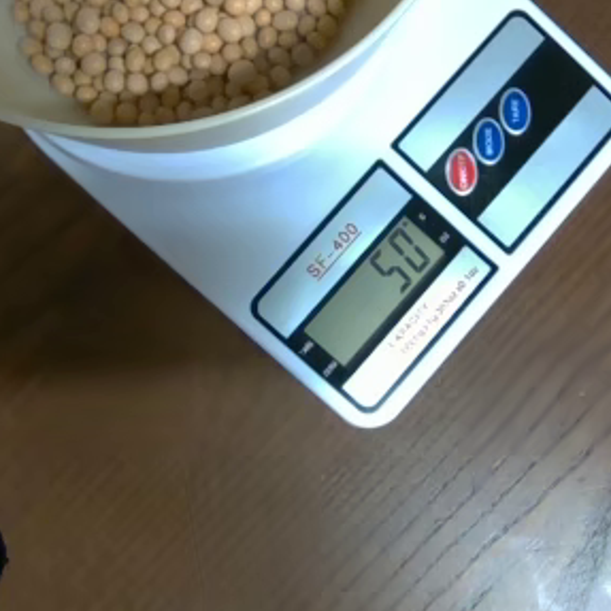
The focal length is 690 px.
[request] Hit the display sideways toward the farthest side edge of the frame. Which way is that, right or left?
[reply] left
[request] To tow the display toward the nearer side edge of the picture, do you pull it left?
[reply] no
